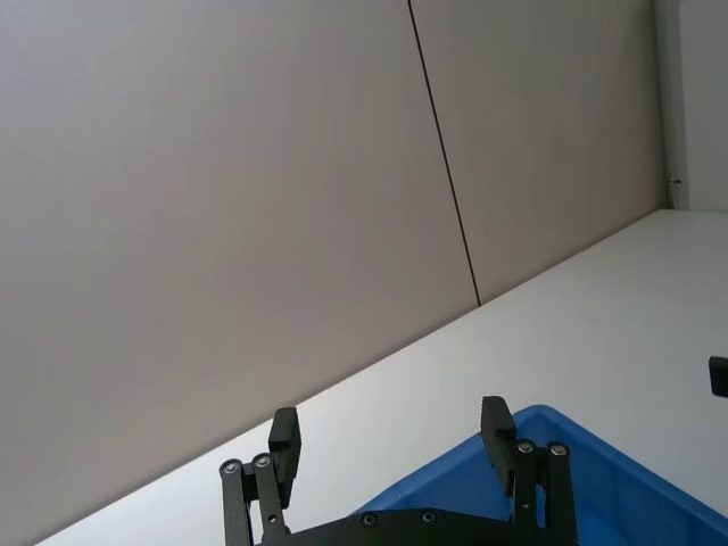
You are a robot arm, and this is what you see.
Estimate how far from the lens pixel column 312, row 255 is. Give it in inches. Digits only.

20.8

Where along the depth axis is pixel column 51, row 106, counting from the camera, in inches? Digits only.

15.6

What's the camera depth reading for pixel column 152, row 250, in inches? Digits only.

17.6

Tell me how far into the scene pixel column 582, row 239 sits, measured from the camera. Give it in inches. Digits only.

28.9

